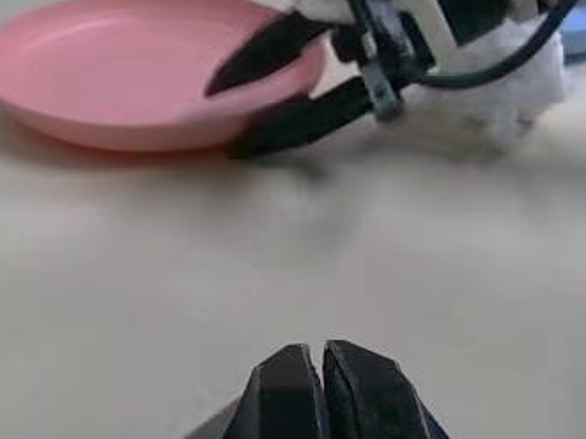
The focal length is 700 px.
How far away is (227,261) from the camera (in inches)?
11.00

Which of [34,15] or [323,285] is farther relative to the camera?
[34,15]

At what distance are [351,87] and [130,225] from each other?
0.118 metres

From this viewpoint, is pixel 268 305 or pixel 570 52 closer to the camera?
pixel 268 305

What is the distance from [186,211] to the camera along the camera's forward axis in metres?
0.307

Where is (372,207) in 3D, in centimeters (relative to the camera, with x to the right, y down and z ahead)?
(3.5, -0.4, 31.8)

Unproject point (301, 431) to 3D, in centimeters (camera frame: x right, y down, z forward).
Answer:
(0.1, 2.2, 7.0)

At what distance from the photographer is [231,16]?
46.1 cm

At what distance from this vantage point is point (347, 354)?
0.279 feet

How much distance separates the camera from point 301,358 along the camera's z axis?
0.086 metres

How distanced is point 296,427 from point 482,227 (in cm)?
25.4

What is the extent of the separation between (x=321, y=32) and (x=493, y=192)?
0.107 meters

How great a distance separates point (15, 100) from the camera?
358mm

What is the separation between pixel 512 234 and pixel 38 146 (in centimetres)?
22.8

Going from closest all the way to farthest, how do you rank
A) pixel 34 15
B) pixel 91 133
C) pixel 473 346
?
pixel 473 346 < pixel 91 133 < pixel 34 15

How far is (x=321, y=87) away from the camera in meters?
0.416

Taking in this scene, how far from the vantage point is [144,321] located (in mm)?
245

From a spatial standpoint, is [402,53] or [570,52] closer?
[402,53]

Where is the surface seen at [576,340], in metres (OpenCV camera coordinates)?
(0.101, 0.044, 0.252)

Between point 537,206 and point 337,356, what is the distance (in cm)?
26.5

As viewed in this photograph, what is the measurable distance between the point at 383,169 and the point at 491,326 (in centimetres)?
11.4

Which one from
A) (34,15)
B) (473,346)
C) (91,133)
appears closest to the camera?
(473,346)

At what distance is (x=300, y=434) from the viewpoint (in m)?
0.070
